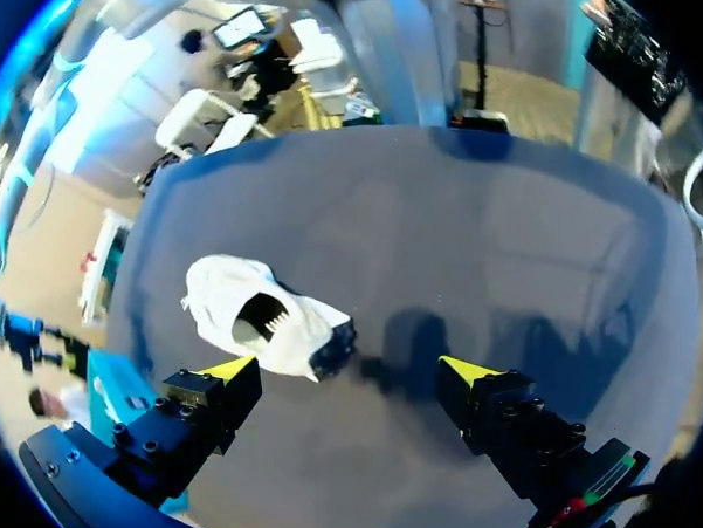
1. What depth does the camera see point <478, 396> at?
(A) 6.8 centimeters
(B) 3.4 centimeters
A
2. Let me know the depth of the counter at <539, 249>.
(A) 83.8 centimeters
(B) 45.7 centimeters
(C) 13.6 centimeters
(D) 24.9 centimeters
D
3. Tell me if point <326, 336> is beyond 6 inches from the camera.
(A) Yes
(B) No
A
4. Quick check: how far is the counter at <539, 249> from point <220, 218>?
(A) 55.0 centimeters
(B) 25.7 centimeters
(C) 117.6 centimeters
A
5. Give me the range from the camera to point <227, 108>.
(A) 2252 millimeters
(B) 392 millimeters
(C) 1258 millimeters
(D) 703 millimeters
C
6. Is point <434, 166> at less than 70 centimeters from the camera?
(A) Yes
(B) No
A
